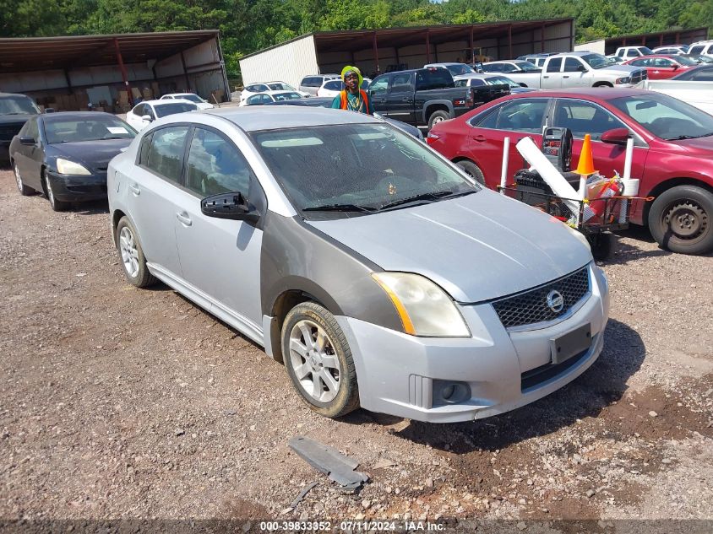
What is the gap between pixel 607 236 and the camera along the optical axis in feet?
18.6

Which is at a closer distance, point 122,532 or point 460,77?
point 122,532

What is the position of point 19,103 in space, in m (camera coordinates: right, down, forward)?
(-8.42, -4.09, 14.61)

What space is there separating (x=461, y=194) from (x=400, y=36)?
130 ft

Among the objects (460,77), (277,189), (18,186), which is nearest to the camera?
(277,189)

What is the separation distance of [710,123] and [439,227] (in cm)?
482

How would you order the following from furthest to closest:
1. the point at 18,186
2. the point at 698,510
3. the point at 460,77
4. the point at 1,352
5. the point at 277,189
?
the point at 460,77 > the point at 18,186 > the point at 1,352 > the point at 277,189 > the point at 698,510

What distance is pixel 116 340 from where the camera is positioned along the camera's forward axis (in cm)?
461

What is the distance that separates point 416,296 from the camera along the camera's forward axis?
2.91m

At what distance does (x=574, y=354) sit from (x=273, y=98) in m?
19.3

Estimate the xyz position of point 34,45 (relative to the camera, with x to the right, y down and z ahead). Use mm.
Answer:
(-16609, -11406, 30183)

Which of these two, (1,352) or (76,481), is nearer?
(76,481)

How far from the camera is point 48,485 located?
9.61ft

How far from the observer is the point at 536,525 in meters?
2.55

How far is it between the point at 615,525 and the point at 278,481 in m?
1.55

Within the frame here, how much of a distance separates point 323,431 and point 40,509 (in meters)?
1.42

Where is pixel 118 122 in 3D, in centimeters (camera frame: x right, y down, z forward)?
(-424, -258, 1044)

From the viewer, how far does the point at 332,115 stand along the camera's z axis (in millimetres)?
4484

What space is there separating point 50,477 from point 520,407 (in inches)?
97.5

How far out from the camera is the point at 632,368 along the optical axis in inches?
151

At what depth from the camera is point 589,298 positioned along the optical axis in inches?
131

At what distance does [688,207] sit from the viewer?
580 cm

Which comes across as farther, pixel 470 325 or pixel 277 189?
pixel 277 189
